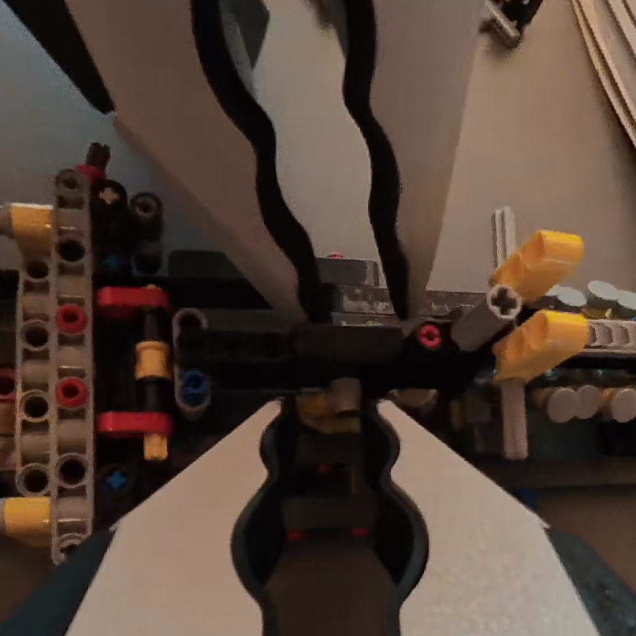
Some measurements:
In this photo, does the spot at pixel <117, 310> lie less than 9 centimetres from the point the shot was taken from? Reply YES or NO. -> NO
What's the 3D distance the spot at pixel <117, 310> to the spot at pixel <339, 498>? Round it. -> about 7 centimetres
If I'm looking through this camera, how far away is the spot at pixel <424, 98>? Round it. -> about 13 centimetres
So how far away from us is the spot at pixel <199, 377> in this picture? Round it. -> about 13 centimetres
How far into the scene is the spot at pixel <339, 498>, counting from the camera? Round it. -> about 15 centimetres
Of the two, the spot at pixel <311, 570> and the spot at pixel <453, 206>, which is closest to the camera? -> the spot at pixel <311, 570>
